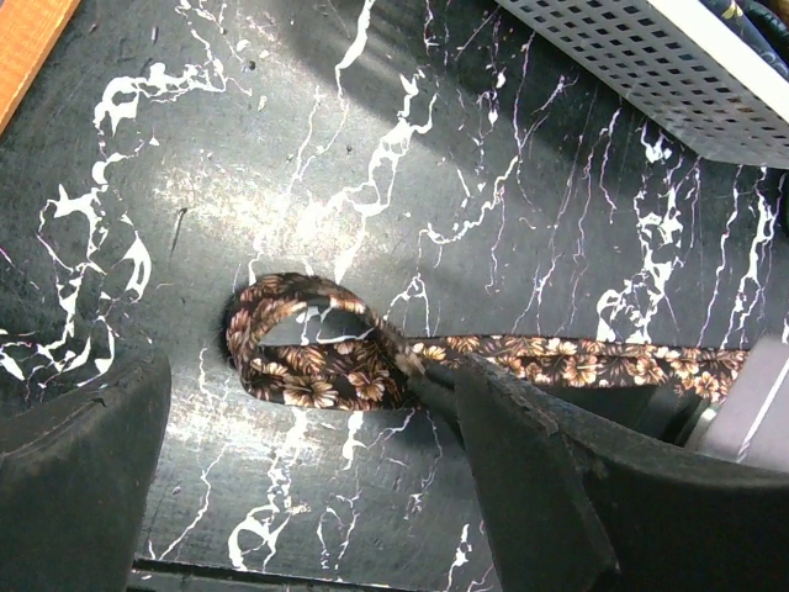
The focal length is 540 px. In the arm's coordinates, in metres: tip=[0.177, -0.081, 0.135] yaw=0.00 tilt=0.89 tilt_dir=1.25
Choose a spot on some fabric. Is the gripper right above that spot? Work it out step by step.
Fabric: at (349, 375)
Where the gripper would land: (228, 327)
Error right in the picture ≈ 0.062 m
Error up in the picture ≈ -0.027 m
Picture right, in the arm's axes = (cos(yaw), sin(yaw)) = (cos(0.00), sin(0.00)) = (1.000, 0.000)
Picture up, in the arm's axes = (-sin(yaw), cos(yaw)) = (0.000, 1.000)
Move = error right × picture right + error up × picture up = 0.062 × (1.000, 0.000) + (-0.027) × (0.000, 1.000) = (0.062, -0.027) m
New position = tip + move = (0.177, -0.081) + (0.062, -0.027) = (0.239, -0.108) m
Distance to move = √(0.062² + (-0.027)²) = 0.068 m
Lined up (within 0.02 m)? 0.068 ≥ 0.02, so no
